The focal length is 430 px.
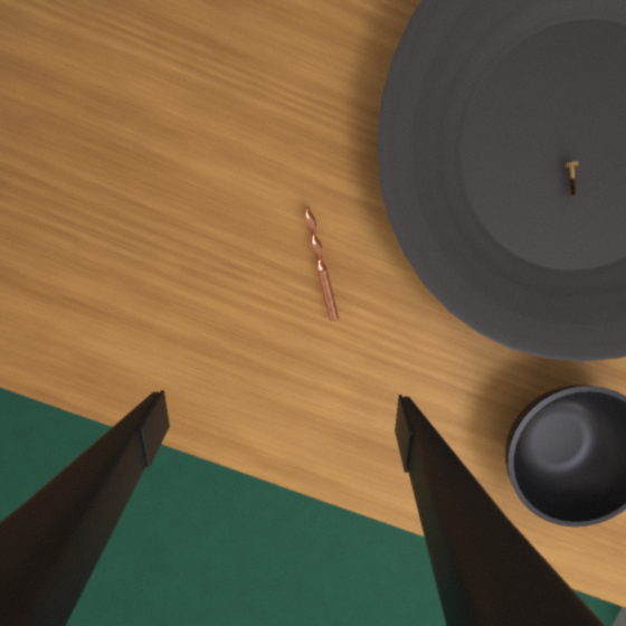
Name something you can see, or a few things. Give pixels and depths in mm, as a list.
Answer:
- bowl [570,455]: 263 mm
- plate [503,173]: 239 mm
- bolt [571,174]: 235 mm

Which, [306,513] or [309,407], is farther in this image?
[306,513]

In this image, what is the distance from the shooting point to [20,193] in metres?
0.24

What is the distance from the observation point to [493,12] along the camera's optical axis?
0.728 feet

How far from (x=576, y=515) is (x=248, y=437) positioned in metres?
0.20

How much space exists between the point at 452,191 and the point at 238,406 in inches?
6.88

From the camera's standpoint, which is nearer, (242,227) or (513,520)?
(242,227)

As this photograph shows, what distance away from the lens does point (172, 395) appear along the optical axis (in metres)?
0.26

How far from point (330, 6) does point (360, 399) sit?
22.0cm

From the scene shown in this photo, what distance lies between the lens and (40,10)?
22.9 centimetres

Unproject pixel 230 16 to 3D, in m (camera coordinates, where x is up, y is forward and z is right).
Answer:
(0.159, 0.230, -0.044)

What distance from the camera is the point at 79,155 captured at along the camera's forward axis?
0.784ft

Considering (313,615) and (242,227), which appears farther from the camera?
(313,615)

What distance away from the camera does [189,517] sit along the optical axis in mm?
1213

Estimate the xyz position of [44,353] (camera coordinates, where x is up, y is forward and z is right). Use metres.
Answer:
(-0.024, 0.254, -0.159)

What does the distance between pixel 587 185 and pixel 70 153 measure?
0.947 feet

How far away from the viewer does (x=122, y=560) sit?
4.029 ft

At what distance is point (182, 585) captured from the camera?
124.1cm
